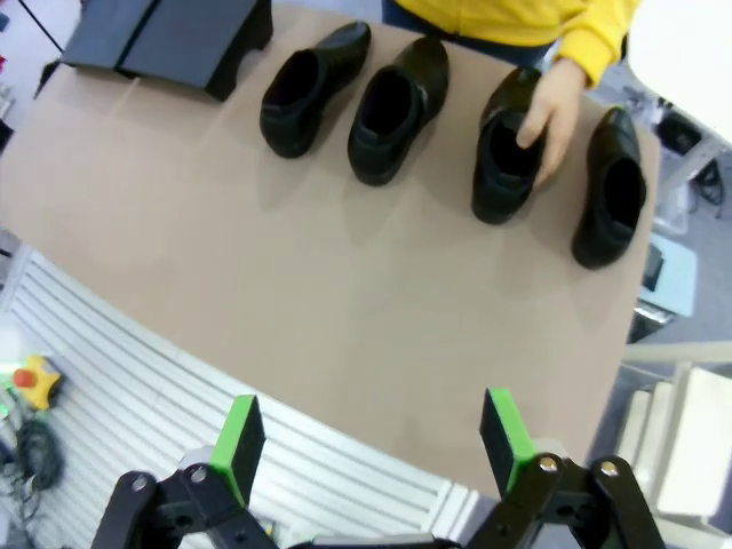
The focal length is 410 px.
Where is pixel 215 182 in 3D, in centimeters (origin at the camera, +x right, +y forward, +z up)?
(-21.4, 55.5, 14.3)

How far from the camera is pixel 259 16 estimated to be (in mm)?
546

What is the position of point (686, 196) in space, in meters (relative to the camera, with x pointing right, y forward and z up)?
(1.423, 1.422, 0.384)

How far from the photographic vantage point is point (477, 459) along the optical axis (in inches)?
17.75

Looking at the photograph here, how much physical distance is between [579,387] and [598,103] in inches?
17.29

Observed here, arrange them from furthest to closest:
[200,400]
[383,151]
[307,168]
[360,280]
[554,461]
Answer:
[200,400] > [307,168] > [360,280] > [383,151] > [554,461]

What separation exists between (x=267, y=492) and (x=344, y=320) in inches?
12.59

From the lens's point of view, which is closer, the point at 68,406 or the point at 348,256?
the point at 348,256

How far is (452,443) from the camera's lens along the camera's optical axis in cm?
45.8

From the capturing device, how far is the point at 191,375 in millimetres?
631

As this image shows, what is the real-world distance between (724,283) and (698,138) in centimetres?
67.3

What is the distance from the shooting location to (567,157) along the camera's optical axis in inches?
20.92

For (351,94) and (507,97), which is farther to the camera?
(351,94)

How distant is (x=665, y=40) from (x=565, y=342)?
0.700m

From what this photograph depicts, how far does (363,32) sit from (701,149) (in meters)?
0.792

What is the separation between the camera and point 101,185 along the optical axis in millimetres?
572

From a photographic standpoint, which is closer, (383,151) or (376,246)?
(383,151)

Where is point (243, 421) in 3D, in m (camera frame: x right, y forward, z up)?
(-0.035, 0.112, -0.040)

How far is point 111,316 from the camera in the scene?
26.17 inches

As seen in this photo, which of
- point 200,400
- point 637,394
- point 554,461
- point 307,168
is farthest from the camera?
point 637,394

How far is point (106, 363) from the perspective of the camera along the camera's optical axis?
64.4 centimetres

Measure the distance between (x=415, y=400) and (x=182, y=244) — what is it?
372mm

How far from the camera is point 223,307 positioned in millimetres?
511
